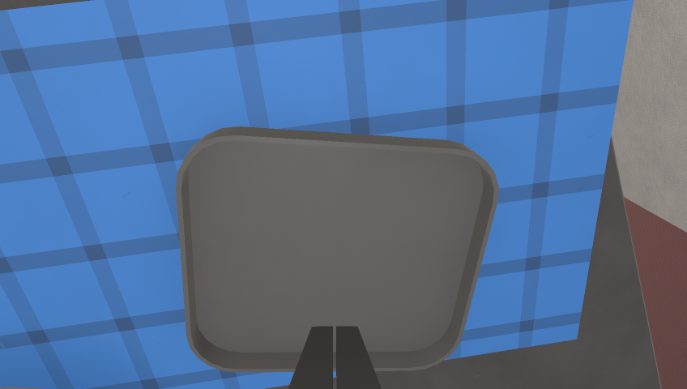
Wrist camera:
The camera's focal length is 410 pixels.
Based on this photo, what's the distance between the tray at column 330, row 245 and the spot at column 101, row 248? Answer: About 13.2 centimetres.
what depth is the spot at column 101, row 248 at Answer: The spot at column 101, row 248 sits about 23.7 centimetres away.
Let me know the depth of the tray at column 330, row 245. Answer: 24.8 centimetres.
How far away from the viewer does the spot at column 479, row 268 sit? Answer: Looks like 24.8 centimetres.
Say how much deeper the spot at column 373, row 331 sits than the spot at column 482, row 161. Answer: Around 5.8 centimetres deeper.
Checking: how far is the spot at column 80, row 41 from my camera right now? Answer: 19.4 centimetres, roughly.
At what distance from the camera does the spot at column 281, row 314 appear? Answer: Roughly 26.5 centimetres.
